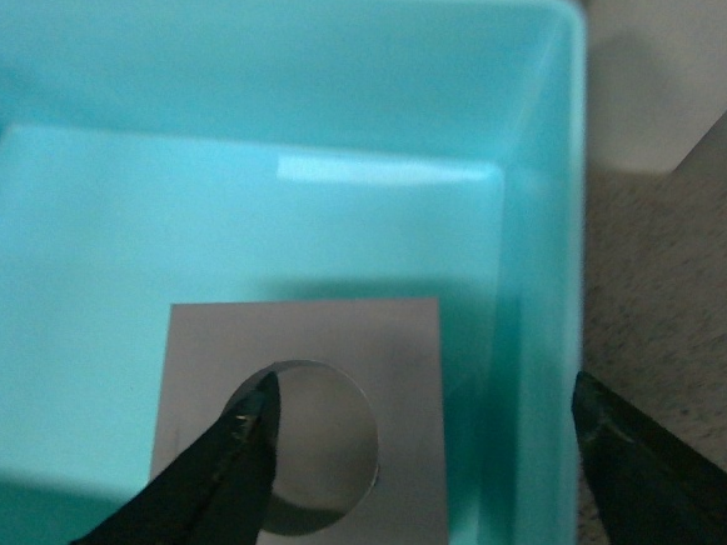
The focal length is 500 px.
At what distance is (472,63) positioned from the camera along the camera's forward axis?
0.644 ft

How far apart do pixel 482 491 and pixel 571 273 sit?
0.379 ft

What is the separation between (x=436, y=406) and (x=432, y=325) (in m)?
0.03

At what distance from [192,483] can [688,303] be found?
0.776 feet

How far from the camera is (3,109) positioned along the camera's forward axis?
283 mm

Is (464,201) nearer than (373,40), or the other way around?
(373,40)

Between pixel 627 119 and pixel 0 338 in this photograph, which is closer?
pixel 627 119

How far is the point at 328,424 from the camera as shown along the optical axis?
0.520 feet

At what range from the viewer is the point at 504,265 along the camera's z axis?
0.23 meters

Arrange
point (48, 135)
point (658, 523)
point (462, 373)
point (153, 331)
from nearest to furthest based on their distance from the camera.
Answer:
point (658, 523), point (462, 373), point (153, 331), point (48, 135)

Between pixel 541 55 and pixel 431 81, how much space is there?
0.05 m

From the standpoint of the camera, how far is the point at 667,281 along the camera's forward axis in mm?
231

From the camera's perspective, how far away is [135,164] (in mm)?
281

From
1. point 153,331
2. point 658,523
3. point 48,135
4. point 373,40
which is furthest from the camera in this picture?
point 48,135

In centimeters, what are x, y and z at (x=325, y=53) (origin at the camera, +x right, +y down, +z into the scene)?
(-1.5, -9.0, 20.4)

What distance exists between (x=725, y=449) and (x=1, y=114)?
40.5 cm

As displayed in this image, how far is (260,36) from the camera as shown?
0.20 metres

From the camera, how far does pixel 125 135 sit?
0.29 meters

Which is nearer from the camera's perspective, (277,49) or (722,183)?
(277,49)

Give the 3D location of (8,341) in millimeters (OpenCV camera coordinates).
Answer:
(-181, 36, 257)

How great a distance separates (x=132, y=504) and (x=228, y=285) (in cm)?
19.3

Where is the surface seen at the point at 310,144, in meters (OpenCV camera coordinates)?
(-0.028, -0.069, 0.268)

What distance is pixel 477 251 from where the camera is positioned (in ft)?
0.80
